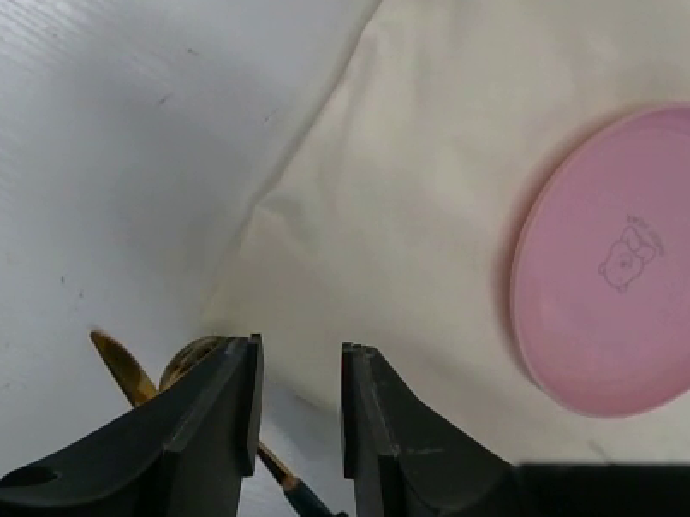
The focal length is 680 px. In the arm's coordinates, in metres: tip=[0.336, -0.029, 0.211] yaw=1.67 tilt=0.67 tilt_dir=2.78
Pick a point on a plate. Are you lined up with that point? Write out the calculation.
Plate: at (644, 262)
Going straight down, the gripper lands at: (175, 205)
Gap right in the picture ≈ 0.291 m
Gap up in the picture ≈ -0.050 m
Picture right, in the arm's axes = (cos(yaw), sin(yaw)) = (cos(1.67), sin(1.67)) = (-0.099, 0.995)
Picture up, in the arm's axes = (-sin(yaw), cos(yaw)) = (-0.995, -0.099)
Move = gap right · picture right + gap up · picture up = 0.291 · (-0.099, 0.995) + (-0.050) · (-0.995, -0.099) = (0.021, 0.294) m
Goal = tip + move = (0.336, -0.029) + (0.021, 0.294) = (0.357, 0.265) m
Length of the move = √(0.021² + 0.294²) = 0.295 m
Lined up (within 0.02 m)? 0.295 ≥ 0.02, so no
